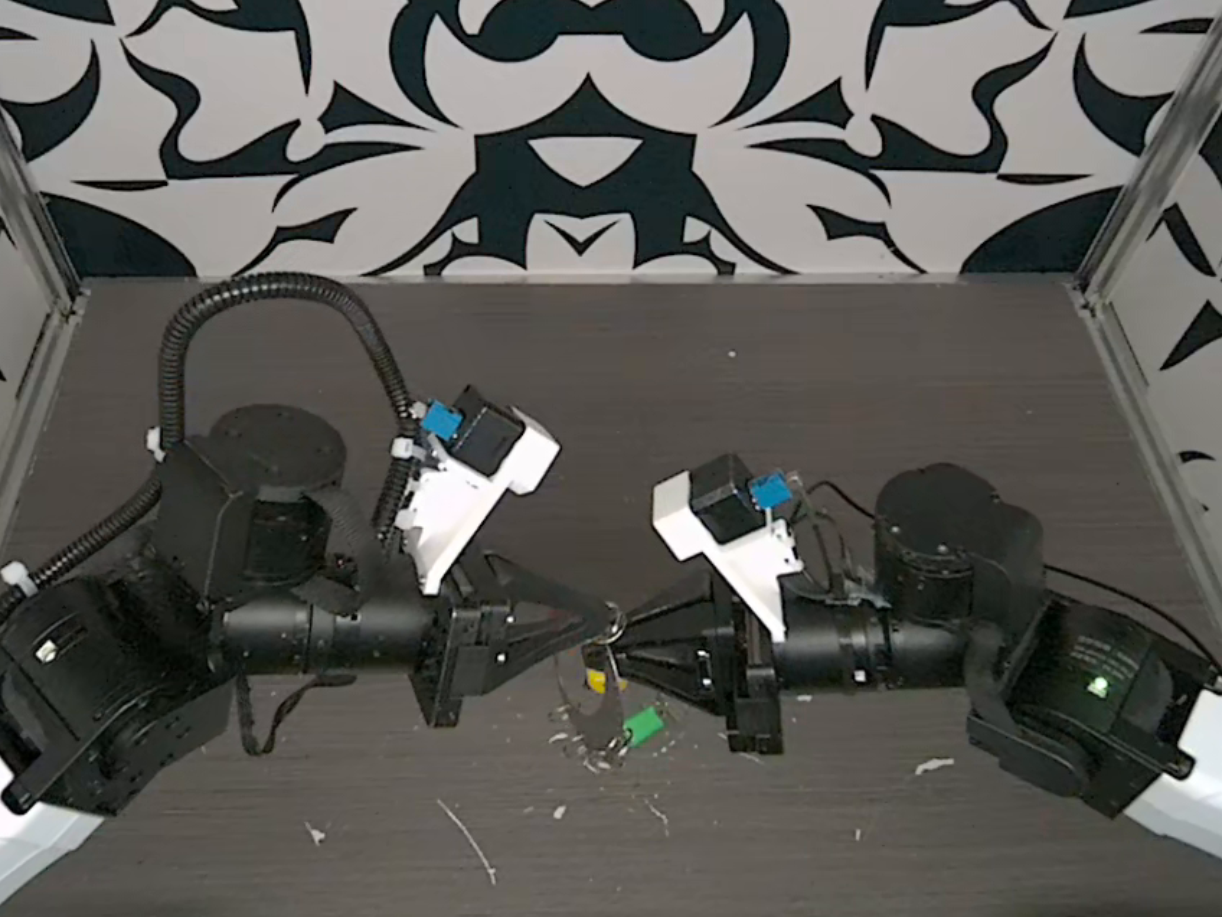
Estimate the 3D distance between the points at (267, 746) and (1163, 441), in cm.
102.5
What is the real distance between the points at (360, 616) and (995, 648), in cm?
28.6
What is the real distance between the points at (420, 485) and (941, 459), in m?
0.244
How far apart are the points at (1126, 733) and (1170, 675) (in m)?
0.041
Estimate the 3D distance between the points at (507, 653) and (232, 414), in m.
0.186
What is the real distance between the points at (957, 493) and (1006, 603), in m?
0.051
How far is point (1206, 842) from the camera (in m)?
0.480
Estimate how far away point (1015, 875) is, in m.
0.847
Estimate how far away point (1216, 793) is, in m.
0.458
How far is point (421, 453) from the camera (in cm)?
49.5
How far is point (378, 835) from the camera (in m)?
0.856
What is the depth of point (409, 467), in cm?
48.5
